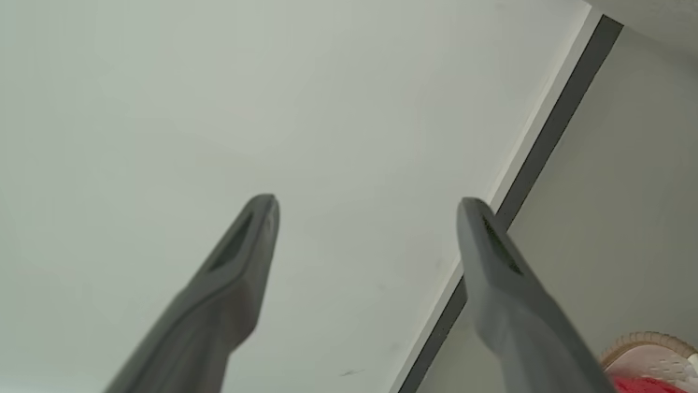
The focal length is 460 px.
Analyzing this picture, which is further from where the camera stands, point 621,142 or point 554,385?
point 621,142

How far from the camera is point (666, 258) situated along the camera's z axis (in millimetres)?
532

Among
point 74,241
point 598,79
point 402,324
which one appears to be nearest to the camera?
point 598,79

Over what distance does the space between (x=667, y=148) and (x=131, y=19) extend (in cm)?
71.1

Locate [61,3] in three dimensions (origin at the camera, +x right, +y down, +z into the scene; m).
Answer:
(-0.368, -0.247, 0.590)

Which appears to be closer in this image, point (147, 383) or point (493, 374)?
point (147, 383)

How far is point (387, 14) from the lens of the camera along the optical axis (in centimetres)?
62.5

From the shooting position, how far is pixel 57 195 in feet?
2.453

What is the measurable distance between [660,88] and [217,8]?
1.955 feet

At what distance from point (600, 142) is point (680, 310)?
0.877 ft

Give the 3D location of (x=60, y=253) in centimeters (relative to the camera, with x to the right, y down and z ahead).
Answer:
(-49.5, 9.7, 81.1)

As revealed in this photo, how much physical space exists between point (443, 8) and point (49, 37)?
528 mm

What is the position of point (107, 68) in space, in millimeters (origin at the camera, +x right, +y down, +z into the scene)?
(-332, -176, 642)

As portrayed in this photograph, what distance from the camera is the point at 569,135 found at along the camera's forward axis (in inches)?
28.95

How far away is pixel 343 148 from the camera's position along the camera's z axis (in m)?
0.736

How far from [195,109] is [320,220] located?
0.899ft

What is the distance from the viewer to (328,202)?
31.10 inches

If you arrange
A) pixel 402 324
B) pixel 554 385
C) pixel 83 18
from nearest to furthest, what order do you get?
pixel 554 385 < pixel 83 18 < pixel 402 324

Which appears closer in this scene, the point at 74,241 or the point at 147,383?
the point at 147,383

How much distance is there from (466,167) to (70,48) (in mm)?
611

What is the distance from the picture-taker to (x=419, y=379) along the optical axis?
3.498ft

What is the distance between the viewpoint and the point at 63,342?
92.6 centimetres

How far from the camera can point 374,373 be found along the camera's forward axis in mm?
1063
